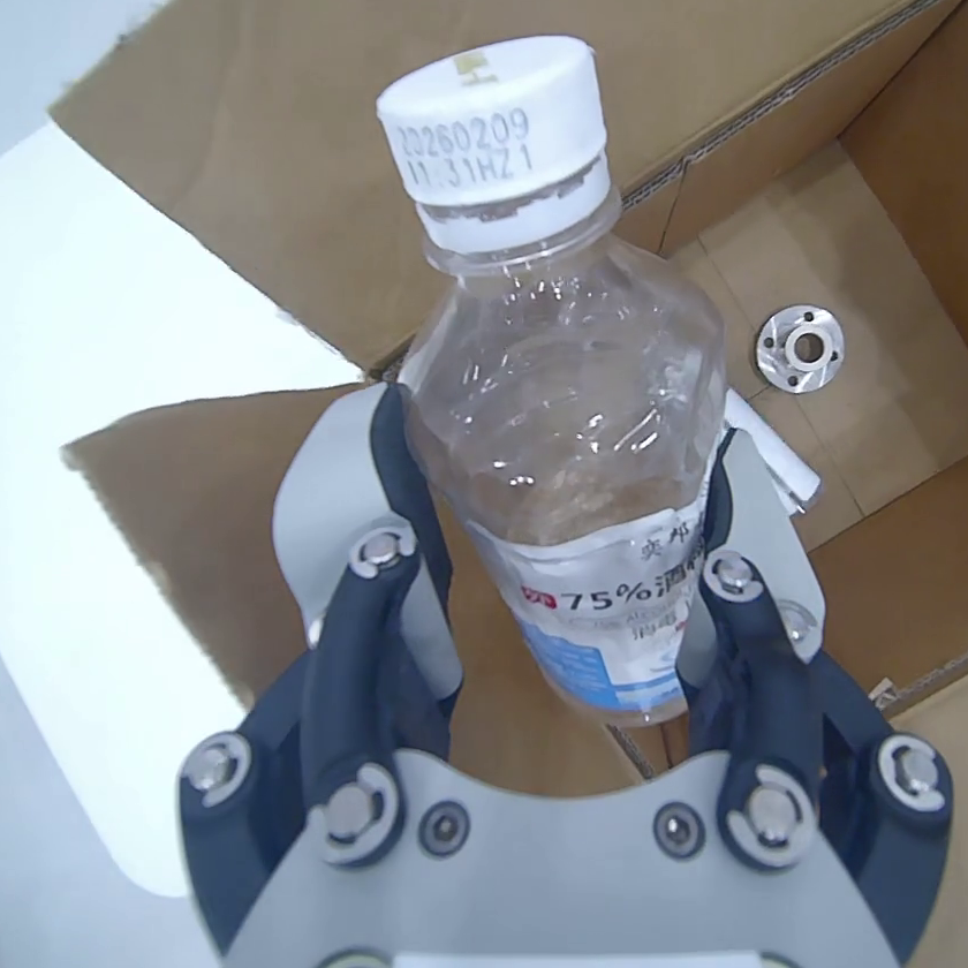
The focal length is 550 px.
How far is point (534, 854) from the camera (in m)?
0.06
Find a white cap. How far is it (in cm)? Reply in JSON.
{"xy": [507, 120], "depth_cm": 7.5}
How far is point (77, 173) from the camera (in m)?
0.38
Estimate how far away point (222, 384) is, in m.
0.39
